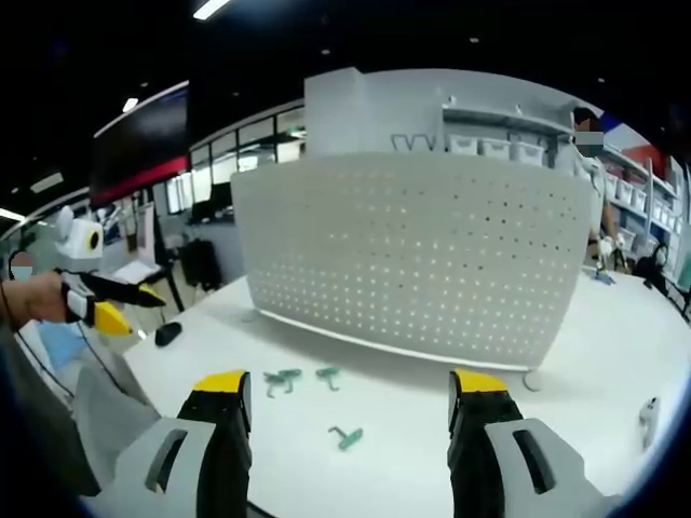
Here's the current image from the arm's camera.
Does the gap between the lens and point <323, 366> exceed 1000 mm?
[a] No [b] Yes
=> a
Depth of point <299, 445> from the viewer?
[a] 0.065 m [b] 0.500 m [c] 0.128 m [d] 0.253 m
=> d
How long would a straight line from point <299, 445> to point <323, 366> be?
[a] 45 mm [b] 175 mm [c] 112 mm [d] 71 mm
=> b
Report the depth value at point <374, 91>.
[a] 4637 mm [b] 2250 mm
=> b
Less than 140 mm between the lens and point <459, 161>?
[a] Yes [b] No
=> b
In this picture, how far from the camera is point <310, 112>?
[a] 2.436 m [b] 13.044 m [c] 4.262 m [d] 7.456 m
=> a
